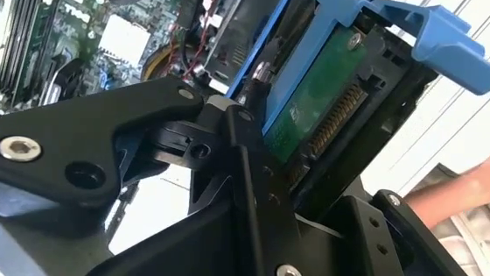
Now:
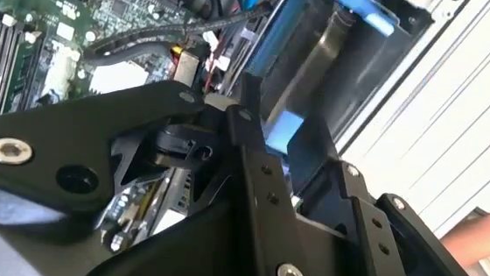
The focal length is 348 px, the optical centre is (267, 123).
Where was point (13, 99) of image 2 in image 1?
[31, 56]
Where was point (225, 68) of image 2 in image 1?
[218, 25]
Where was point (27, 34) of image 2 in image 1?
out of view
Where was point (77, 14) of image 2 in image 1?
out of view
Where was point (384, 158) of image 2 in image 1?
hidden
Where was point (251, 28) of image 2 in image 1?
out of view
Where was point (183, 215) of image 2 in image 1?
hidden
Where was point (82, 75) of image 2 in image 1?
[92, 36]
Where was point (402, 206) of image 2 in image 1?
on the gripper
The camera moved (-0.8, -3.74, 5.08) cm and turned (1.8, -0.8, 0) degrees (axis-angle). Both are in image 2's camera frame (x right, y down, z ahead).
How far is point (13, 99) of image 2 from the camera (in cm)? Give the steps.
Match in image 1: (31, 56)
Lens distortion: small
Without the rotation = (31, 56) rotated by (-1.8, 0.8, 0) degrees = (39, 68)
Shift in y = 68 - 99 = -31 px
Pixels from centre = 68 - 123 = -55 px
Depth = (focal length * move down - pixels from centre * move ahead) / shift = (348 * (-3.74) - (-55) * 5.08) / (-31) = (-1301.52 - (-279.4)) / (-31) = -1022.12 / (-31) = 33.0 cm
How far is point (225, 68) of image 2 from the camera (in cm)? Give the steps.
Match in image 1: (218, 25)
Lens distortion: small
Without the rotation = (218, 25) rotated by (-1.8, 0.8, 0) degrees = (223, 37)
Shift in y = 37 - 68 = -31 px
Pixels from centre = 37 - 123 = -86 px
Depth = (focal length * move down - pixels from centre * move ahead) / shift = (348 * (-3.74) - (-86) * 5.08) / (-31) = (-1301.52 - (-436.88)) / (-31) = -864.64 / (-31) = 27.9 cm
